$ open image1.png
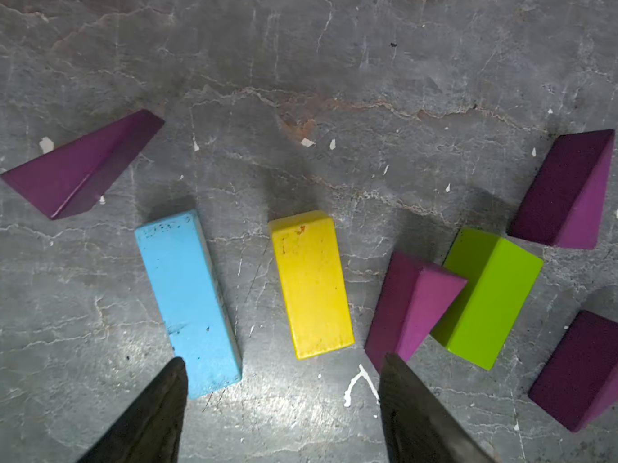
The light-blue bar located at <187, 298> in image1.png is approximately 1.2 inches in width.
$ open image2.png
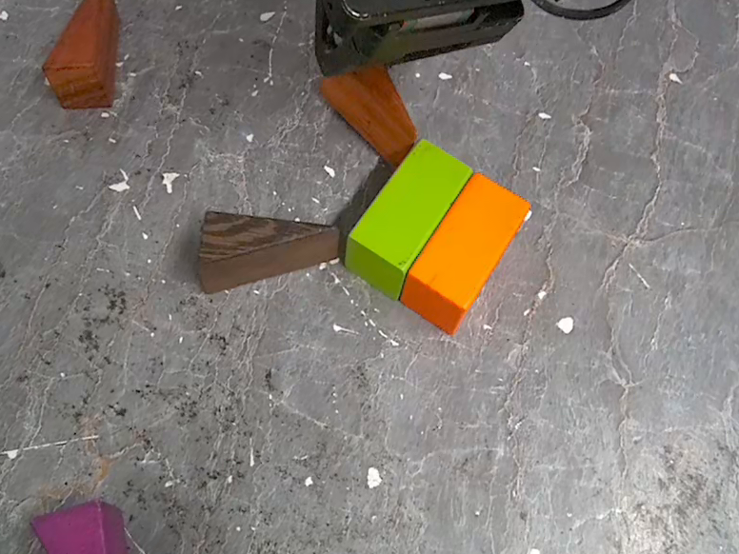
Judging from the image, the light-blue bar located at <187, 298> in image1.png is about 3.4 inches long.
